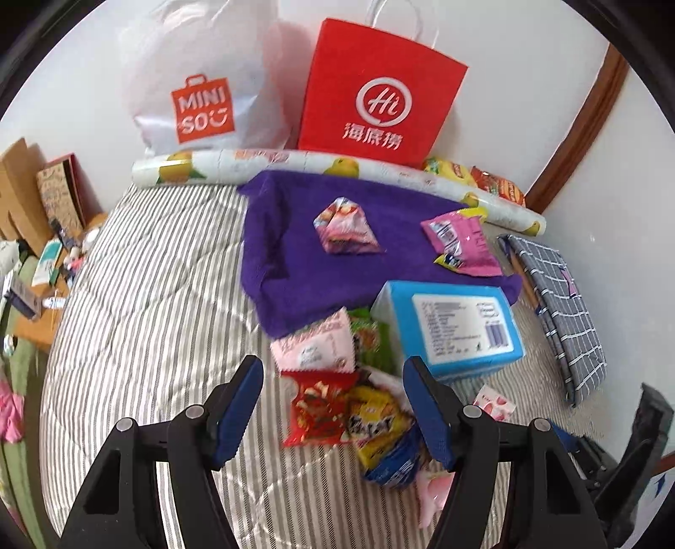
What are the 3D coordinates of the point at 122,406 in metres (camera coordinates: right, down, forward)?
(-0.185, 0.100, 0.156)

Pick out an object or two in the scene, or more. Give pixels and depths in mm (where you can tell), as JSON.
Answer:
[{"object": "folded grey checked cloth", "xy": [557, 304]}, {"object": "purple towel", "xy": [295, 249], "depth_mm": 295}, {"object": "blue box", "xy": [454, 325], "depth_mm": 211}, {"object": "red packet", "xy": [319, 416], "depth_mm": 165}, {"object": "rolled fruit-print sheet", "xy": [321, 167], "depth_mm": 340}, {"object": "white plastic bag", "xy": [203, 85]}]

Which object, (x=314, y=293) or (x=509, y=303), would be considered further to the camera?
(x=509, y=303)

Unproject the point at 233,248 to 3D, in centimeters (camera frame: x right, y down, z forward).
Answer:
(-11.6, -5.2, 28.3)

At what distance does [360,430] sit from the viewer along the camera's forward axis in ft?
0.551

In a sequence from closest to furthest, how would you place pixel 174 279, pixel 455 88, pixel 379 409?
pixel 379 409 → pixel 174 279 → pixel 455 88

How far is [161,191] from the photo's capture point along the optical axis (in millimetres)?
315

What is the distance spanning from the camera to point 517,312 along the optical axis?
33.5 cm

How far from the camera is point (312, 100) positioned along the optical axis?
300 millimetres

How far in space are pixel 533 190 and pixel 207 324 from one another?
871mm

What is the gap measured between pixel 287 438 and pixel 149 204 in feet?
1.173

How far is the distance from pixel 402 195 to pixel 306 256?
0.202 metres

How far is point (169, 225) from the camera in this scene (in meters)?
0.282

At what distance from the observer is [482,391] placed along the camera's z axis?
0.718 feet

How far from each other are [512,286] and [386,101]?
325 mm

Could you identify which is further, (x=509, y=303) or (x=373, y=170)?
(x=373, y=170)

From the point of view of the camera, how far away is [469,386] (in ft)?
0.803

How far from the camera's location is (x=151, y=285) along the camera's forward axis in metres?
0.232
